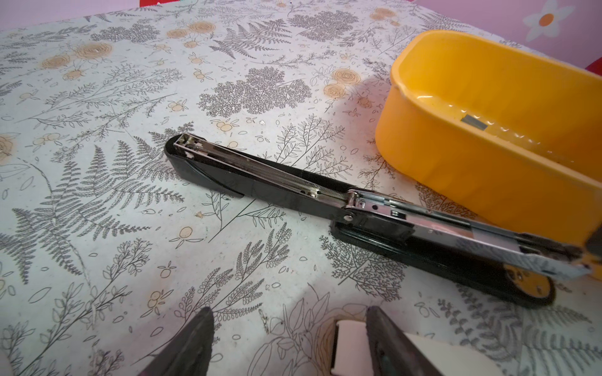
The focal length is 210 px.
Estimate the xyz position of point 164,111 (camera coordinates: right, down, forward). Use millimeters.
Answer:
(-133, -83, 219)

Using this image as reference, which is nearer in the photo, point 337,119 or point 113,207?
point 113,207

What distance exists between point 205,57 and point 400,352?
345 millimetres

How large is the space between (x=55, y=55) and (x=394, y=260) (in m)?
0.43

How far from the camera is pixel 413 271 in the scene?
0.15 m

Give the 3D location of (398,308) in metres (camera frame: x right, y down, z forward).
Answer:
(0.069, 0.068, 0.136)

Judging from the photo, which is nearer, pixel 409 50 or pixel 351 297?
pixel 351 297

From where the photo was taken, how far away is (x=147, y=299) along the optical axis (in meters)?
0.13

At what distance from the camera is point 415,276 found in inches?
5.84

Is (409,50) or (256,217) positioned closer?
(256,217)

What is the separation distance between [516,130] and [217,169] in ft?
1.05

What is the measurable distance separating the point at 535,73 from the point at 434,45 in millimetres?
96

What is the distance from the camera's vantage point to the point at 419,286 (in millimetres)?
145

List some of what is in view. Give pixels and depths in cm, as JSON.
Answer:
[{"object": "yellow tray", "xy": [456, 169], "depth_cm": 15.7}, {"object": "black stapler", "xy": [260, 175], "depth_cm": 15.0}]

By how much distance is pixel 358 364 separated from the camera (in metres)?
0.10

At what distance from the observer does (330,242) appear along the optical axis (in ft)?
0.52

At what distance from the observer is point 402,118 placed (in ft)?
0.53

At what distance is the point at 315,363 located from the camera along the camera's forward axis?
11.8 cm
